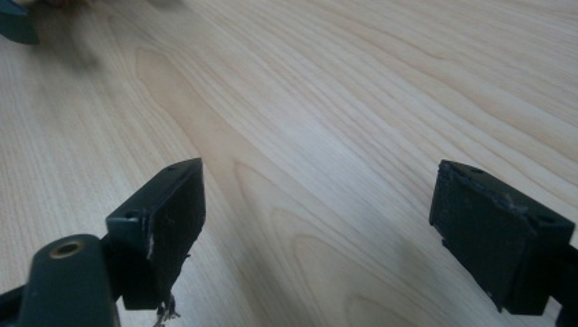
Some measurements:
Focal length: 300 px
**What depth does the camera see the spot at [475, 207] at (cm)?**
7.5 centimeters

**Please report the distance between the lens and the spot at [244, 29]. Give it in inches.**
8.1 inches

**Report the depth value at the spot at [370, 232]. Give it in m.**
0.119 meters

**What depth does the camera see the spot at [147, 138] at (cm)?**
15.7 centimeters

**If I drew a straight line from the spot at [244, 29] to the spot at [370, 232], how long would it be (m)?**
0.162 meters

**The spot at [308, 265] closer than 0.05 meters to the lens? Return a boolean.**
False

